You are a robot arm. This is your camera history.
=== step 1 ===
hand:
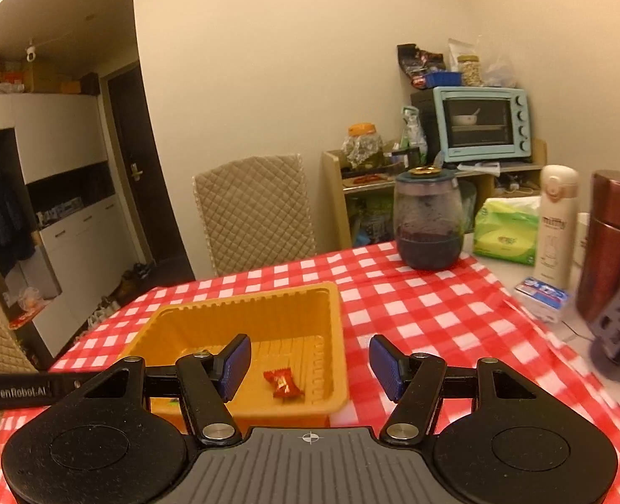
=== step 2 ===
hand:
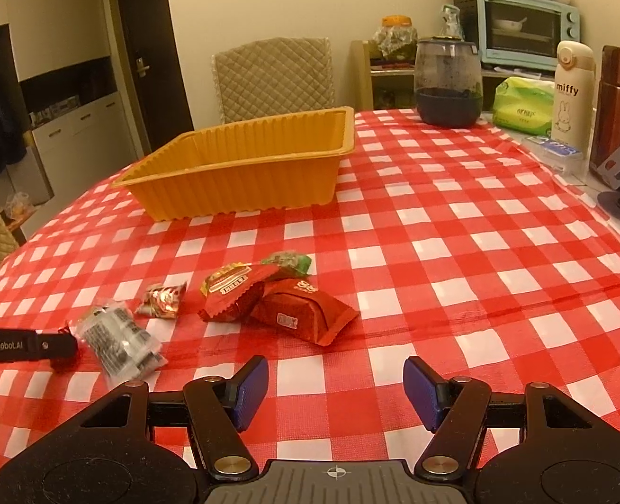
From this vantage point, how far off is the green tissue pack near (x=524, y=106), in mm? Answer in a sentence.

I'd estimate 522 mm.

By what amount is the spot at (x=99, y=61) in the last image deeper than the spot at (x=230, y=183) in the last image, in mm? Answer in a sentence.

The gap is 2031 mm.

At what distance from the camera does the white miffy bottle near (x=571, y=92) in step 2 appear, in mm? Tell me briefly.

Roughly 380 mm.

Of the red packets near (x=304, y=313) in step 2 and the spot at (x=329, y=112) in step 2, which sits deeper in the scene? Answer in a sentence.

I'd go with the spot at (x=329, y=112) in step 2.

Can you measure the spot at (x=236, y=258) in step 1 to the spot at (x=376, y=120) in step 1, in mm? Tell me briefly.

approx 852 mm

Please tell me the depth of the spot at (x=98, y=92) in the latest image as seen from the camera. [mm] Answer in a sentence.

Its depth is about 2466 mm.

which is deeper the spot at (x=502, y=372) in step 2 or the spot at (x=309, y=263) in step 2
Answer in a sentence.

My answer is the spot at (x=309, y=263) in step 2.

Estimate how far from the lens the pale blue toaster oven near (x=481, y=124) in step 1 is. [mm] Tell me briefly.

Maybe 1047 mm.

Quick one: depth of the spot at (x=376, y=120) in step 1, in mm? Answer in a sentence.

The camera is 1297 mm from the spot at (x=376, y=120) in step 1.

